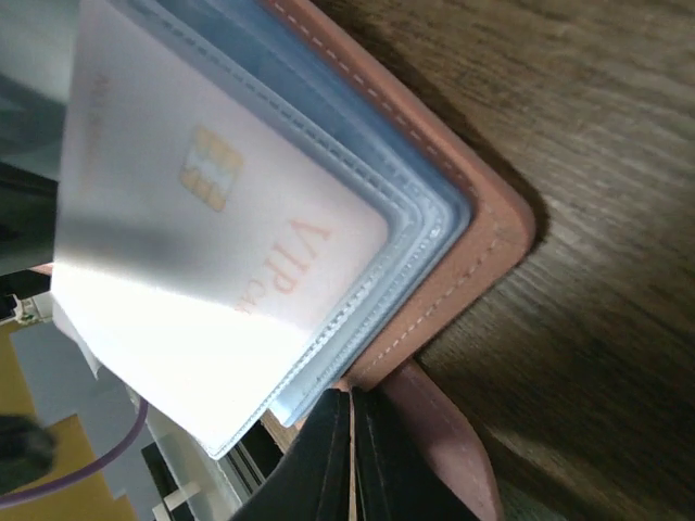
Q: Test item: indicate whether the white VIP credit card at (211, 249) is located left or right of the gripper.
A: left
